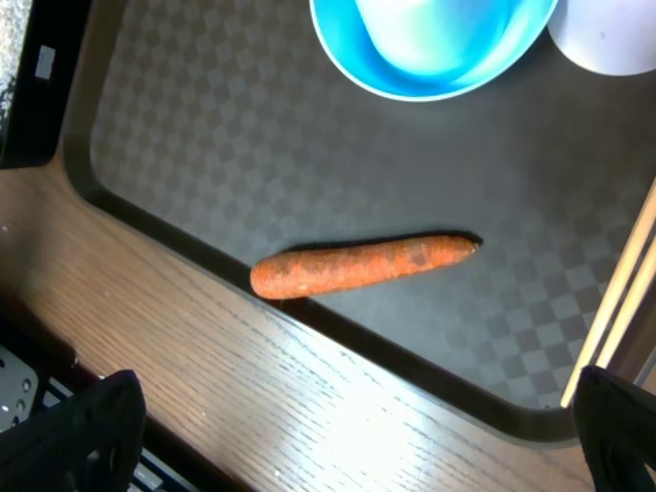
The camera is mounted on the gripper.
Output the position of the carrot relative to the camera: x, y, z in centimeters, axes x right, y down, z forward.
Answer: (-2.8, 1.7, 25.8)
